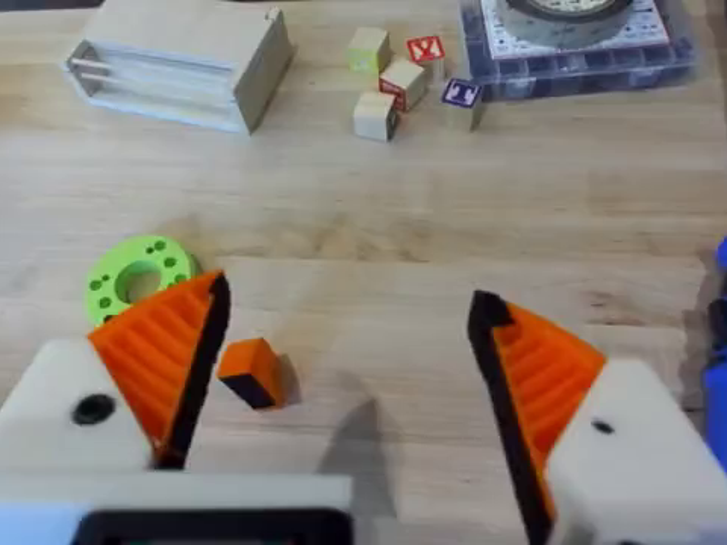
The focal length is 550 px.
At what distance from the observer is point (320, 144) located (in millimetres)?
497

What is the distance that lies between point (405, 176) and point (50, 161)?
1.109 ft

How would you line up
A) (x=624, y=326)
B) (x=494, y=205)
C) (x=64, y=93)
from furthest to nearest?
(x=64, y=93), (x=494, y=205), (x=624, y=326)

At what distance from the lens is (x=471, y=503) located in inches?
13.99

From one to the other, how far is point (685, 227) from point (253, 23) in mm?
403

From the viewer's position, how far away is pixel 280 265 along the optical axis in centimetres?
44.5

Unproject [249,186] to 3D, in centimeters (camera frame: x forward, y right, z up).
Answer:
(48.3, -10.1, 7.5)

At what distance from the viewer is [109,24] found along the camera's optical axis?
520 mm

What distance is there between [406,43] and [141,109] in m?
0.26

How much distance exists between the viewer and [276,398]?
37.8cm

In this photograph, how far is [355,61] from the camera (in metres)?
0.52

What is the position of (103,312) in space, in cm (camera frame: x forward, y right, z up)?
(41.7, -19.9, -3.1)

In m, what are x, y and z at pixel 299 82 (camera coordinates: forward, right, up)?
(0.534, -0.063, 0.185)

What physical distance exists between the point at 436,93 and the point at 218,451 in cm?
36.0

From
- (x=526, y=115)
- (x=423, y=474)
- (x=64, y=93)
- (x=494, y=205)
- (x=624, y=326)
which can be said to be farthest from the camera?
(x=64, y=93)

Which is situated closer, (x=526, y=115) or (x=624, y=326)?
(x=624, y=326)

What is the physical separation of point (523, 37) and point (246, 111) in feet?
0.82

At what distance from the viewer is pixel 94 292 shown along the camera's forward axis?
425mm

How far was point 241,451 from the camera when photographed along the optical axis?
14.98 inches

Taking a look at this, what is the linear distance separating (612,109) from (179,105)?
0.39m

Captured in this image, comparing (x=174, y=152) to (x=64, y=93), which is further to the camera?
(x=64, y=93)

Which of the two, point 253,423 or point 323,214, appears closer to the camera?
point 253,423

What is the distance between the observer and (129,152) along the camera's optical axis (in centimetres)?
51.4
